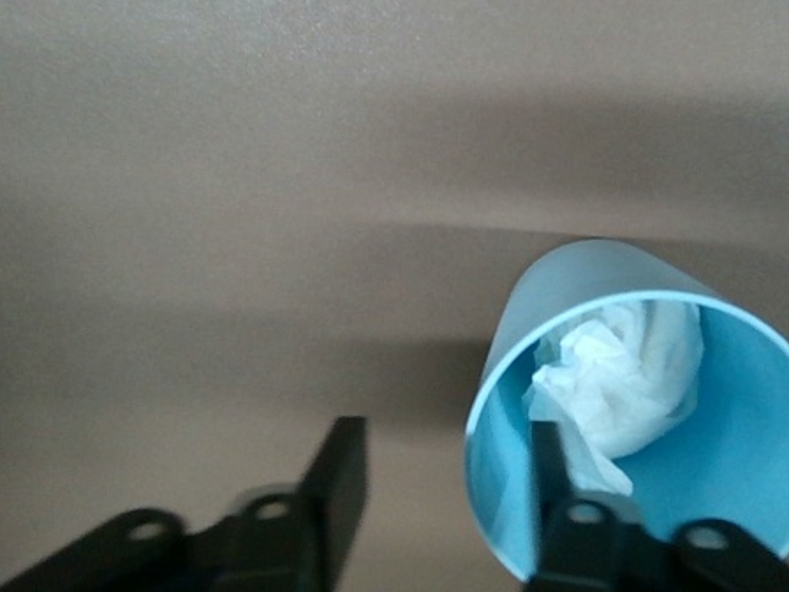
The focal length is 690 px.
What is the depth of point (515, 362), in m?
0.213
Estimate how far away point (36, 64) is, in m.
0.203
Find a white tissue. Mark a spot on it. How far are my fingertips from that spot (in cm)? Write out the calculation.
Where the fingertips would meet: pixel (445, 482), depth ≈ 16.4 cm
White tissue: pixel (617, 367), depth ≈ 18.0 cm
Ahead = object depth - fingertip depth = 18.0 - 16.4 = 1.6 cm
Right of the fingertips ≈ 4.4 cm
Down from the fingertips ≈ -2.4 cm
Straight-line distance = sqrt(ahead^2 + right^2 + down^2) = sqrt(1.6^2 + 4.4^2 + (-2.4)^2) = 5.3 cm
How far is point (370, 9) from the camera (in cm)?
19.9
